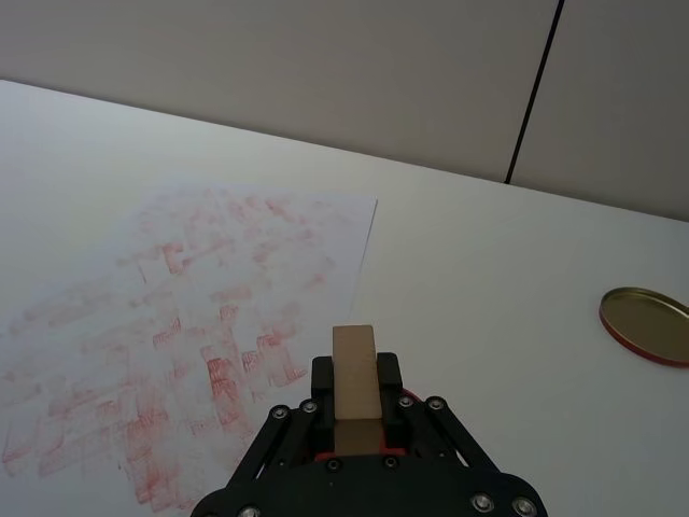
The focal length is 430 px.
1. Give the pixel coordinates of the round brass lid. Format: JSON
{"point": [647, 325]}
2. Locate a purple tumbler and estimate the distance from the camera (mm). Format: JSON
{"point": null, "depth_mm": null}
